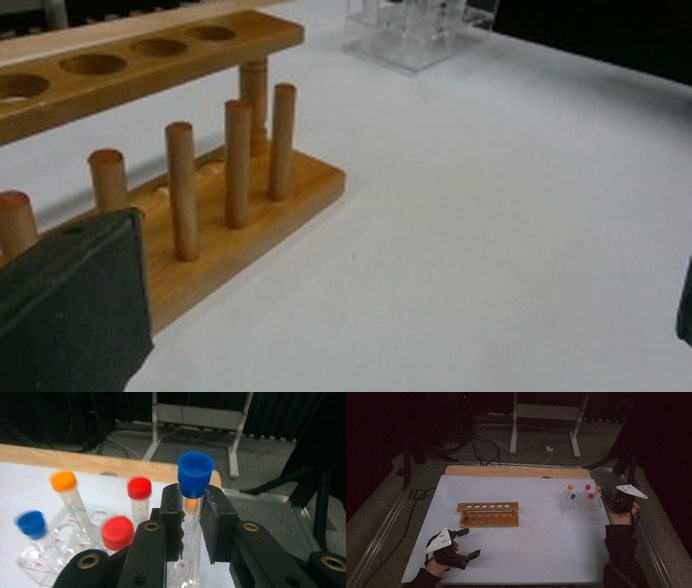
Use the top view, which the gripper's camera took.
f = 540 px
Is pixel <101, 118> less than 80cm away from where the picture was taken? yes
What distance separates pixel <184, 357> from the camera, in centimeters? 20cm.
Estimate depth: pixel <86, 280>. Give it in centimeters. I'd say 7cm.
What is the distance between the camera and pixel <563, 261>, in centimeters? Approximately 27cm.
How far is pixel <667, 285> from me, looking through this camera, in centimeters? About 26cm.
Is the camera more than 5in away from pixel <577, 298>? yes
